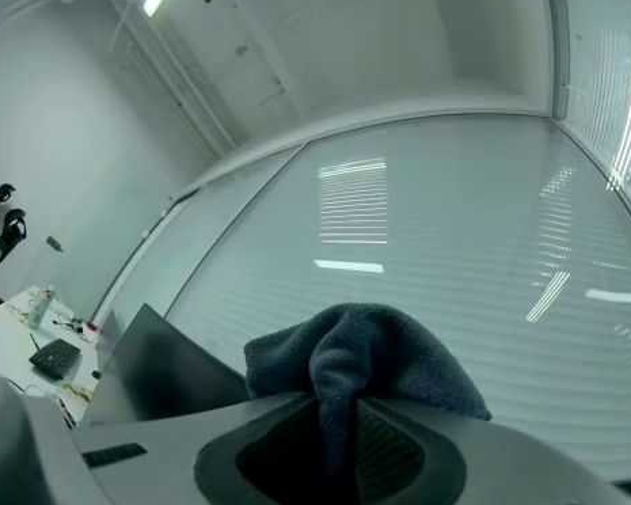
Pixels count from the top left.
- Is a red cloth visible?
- No.
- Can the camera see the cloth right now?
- Yes.
